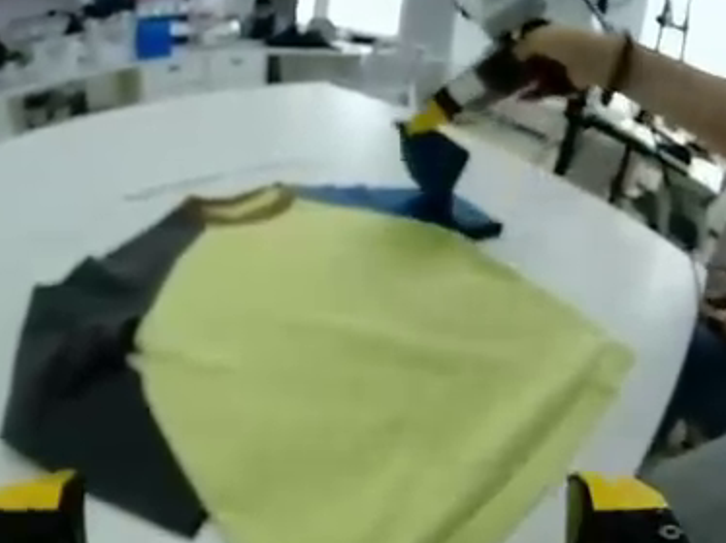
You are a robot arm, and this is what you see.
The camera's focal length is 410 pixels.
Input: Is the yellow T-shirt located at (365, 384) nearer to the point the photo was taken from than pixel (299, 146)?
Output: yes
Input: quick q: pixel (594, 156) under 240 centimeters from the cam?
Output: yes
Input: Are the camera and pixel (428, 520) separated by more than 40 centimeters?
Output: no
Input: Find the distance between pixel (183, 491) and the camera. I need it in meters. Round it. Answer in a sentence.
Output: The range from the camera to pixel (183, 491) is 0.18 meters.
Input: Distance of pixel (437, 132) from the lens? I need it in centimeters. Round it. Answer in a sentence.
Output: From the viewpoint of this photo, pixel (437, 132) is 39 centimeters away.
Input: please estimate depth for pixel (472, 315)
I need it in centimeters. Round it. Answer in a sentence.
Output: In this image, the depth of pixel (472, 315) is roughly 35 centimeters.
